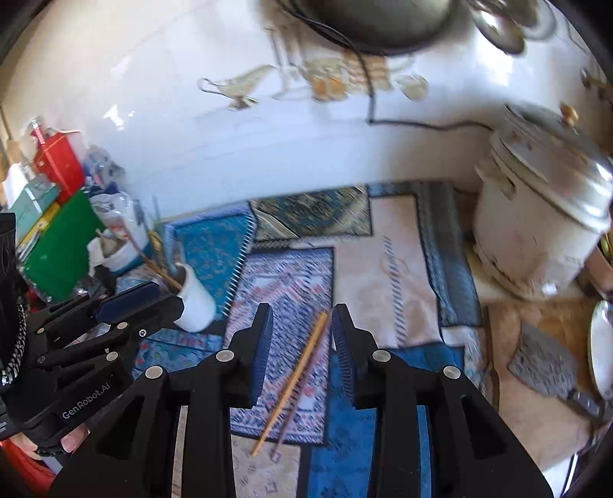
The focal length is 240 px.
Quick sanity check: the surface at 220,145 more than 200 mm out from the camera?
yes
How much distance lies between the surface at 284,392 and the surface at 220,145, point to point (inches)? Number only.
16.9
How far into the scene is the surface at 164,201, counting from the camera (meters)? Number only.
0.515
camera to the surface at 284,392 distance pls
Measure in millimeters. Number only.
281
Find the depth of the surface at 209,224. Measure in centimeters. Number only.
53.5
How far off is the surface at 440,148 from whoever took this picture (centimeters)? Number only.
34.5
